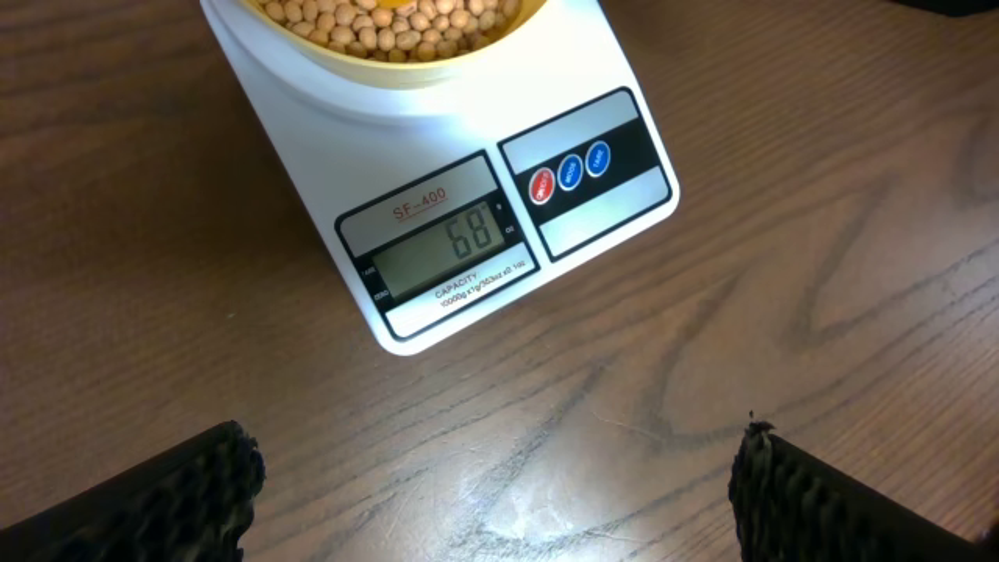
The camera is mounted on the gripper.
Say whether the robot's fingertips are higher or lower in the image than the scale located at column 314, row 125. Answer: The robot's fingertips are lower in the image.
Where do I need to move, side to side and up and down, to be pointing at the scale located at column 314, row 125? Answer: The offset is 71 millimetres left and 41 millimetres up.
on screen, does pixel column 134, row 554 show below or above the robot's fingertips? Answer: Pixel column 134, row 554 appears below the robot's fingertips in the 2D image.
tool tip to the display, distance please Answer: roughly 123 millimetres
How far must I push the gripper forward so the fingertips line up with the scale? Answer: 127 millimetres forward.
